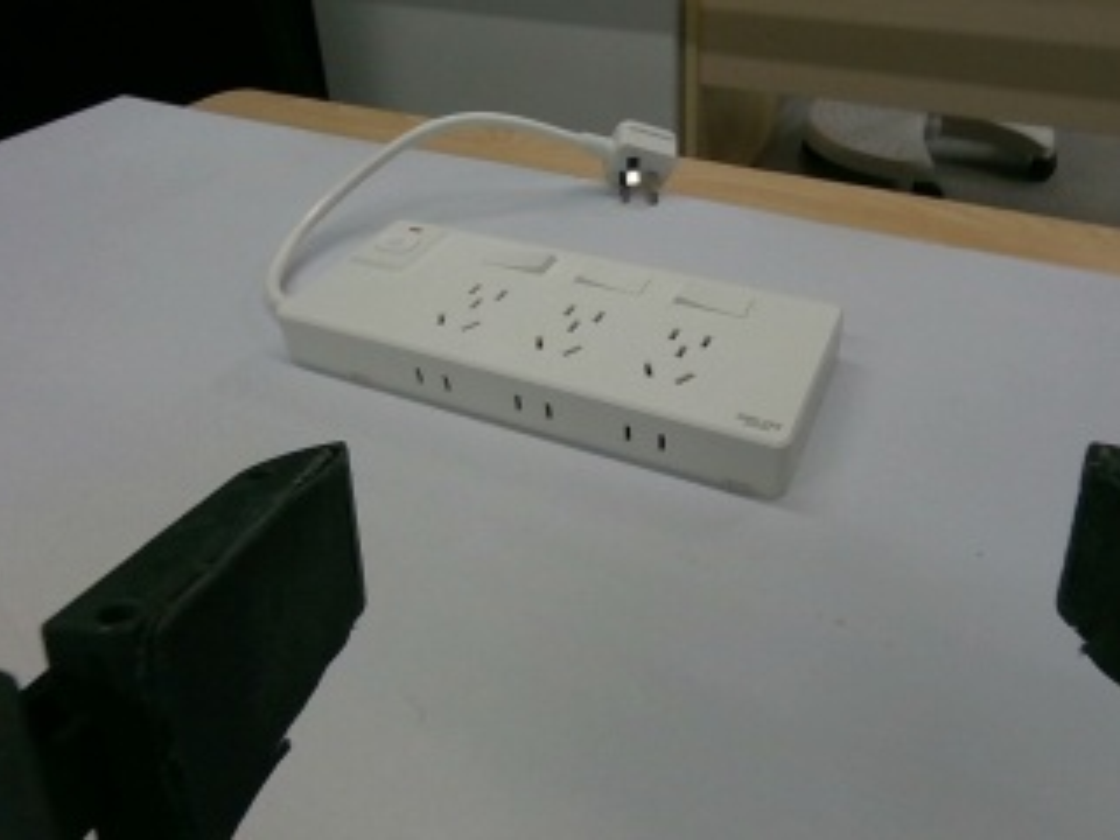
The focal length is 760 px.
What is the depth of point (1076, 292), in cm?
34.3
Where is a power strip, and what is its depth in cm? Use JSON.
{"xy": [642, 362], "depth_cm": 27.3}
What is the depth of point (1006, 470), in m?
0.261
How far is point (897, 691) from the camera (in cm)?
20.0
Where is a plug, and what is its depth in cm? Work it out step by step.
Location: (642, 145)
Edges: (633, 192), (649, 128)
Size in the image = sqrt((649 - 633)**2 + (192 - 128)**2) = 66 px
Actual size ~ 3.5 cm
Depth = focal length * actual size / size in the image = 760 * 3.5 / 66 = 40.3 cm
